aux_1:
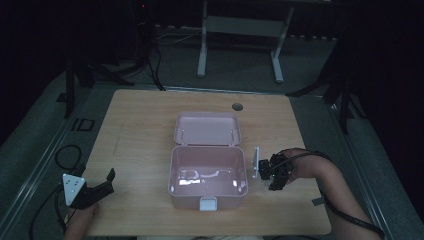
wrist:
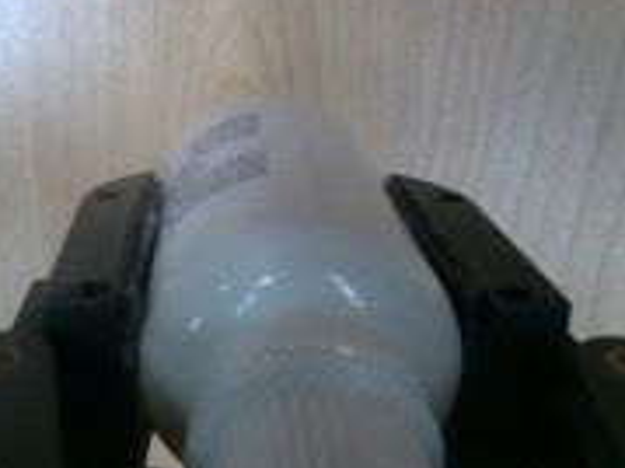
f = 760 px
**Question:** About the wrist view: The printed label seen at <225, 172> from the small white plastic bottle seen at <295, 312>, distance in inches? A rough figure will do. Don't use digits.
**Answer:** one inch

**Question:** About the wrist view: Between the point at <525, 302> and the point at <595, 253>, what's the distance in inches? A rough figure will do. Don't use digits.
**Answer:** five inches

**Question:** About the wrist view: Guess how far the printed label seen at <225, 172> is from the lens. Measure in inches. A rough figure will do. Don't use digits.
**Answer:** four inches

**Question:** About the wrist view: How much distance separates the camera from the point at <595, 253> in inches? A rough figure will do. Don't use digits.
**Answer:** eight inches

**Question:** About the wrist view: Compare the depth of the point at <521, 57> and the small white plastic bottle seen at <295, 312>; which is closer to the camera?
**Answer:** the small white plastic bottle seen at <295, 312>

